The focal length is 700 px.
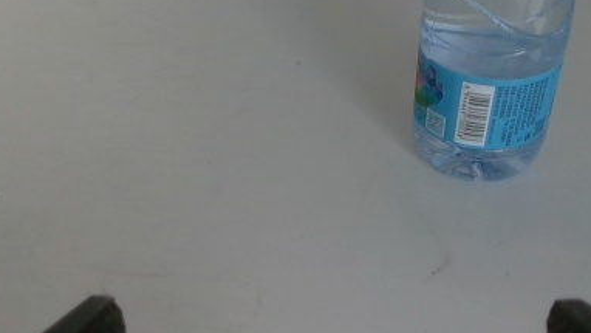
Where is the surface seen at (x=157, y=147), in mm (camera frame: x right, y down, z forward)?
(-74, -10, 372)

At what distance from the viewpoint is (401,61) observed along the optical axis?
43.9 centimetres

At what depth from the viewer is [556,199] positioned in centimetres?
34.0

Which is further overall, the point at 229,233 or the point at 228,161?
the point at 228,161

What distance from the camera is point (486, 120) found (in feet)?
1.028

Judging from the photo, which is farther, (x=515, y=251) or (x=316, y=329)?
(x=515, y=251)

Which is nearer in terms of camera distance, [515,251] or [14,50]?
[515,251]

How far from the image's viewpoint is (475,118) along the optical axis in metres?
0.314

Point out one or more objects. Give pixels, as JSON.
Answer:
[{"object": "clear blue-labelled water bottle", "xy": [494, 34]}]

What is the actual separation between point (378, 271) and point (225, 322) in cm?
7.0

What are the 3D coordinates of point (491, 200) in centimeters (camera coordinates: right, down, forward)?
(9.5, 1.7, 34.0)

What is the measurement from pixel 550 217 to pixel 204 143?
0.586 feet

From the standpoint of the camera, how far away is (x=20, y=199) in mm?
342

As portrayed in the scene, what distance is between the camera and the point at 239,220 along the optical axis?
33.1cm

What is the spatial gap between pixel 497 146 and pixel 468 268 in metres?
0.059

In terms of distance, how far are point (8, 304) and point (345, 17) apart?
0.961 ft

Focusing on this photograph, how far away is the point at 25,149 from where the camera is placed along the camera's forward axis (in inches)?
14.61

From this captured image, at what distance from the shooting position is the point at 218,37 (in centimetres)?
46.1
